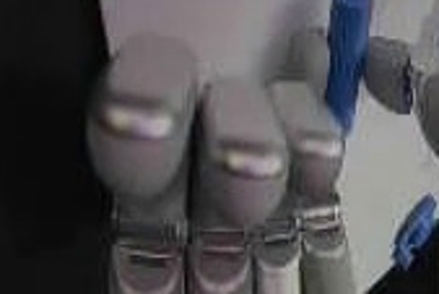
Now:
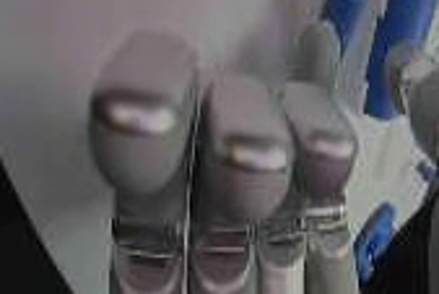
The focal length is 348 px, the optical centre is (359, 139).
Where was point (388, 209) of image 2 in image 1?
[430, 201]
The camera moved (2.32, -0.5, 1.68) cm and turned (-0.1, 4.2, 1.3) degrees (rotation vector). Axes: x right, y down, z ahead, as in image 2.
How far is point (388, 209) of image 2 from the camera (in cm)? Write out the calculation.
Same point in image 1: (430, 201)
Lens distortion: too large to triangulate
Estimated depth ≈ 35.3 cm
